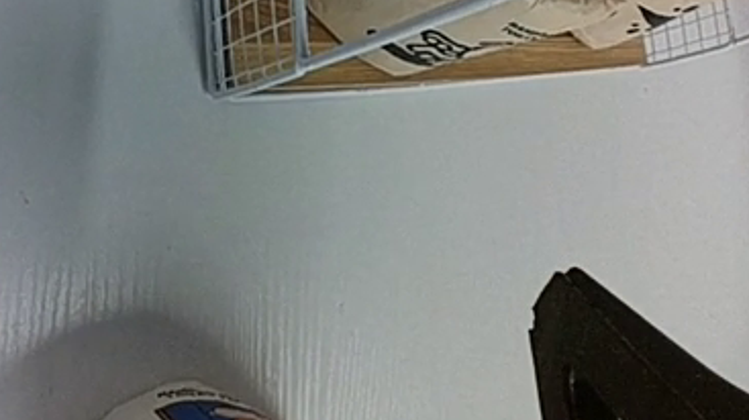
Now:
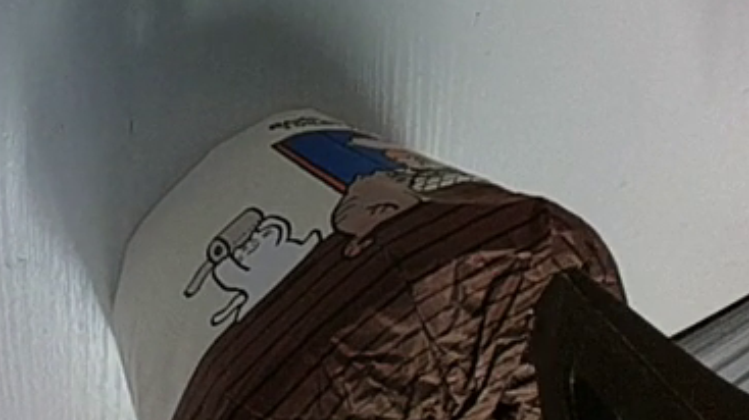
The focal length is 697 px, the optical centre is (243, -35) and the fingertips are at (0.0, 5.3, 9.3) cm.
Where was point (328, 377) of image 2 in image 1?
out of view
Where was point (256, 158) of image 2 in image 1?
[141, 419]
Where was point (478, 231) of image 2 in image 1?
out of view
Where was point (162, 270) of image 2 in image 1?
out of view
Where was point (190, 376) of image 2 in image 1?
out of view
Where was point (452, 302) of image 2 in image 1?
out of view
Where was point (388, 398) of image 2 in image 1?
out of view
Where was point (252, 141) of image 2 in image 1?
[142, 405]
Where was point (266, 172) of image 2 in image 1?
out of view
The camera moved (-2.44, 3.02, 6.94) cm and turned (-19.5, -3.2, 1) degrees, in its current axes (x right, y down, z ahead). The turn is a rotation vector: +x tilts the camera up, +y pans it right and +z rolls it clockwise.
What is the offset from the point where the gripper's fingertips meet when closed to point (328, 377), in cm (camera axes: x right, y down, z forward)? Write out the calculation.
Same point in image 1: out of view, so can't triangulate
Estimated depth ≈ 10.9 cm
Right of the camera ≈ 1.5 cm
Down from the camera ≈ 7.4 cm
Offset = (right, down, depth) − fingertips = (1.5, 7.4, 10.9) − (0.0, 5.3, 9.3) = (1.5, 2.1, 1.6) cm
Would closing now pinch that exact spot? no
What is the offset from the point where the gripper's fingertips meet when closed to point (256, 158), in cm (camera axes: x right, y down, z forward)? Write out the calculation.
Same point in image 1: (141, 419)
Lens distortion: too large to triangulate
Estimated depth ≈ 18.8 cm
Right of the camera = (x − centre x) × depth / focal length = (256 − 243) × 18.8 / 697 = 0.4 cm
Down from the camera = (y − centre y) × depth / focal length = (158 − (-35)) × 18.8 / 697 = 5.2 cm
Offset = (right, down, depth) − fingertips = (0.4, 5.2, 18.8) − (0.0, 5.3, 9.3) = (0.4, -0.1, 9.5) cm
Would closing now pinch that exact spot? no
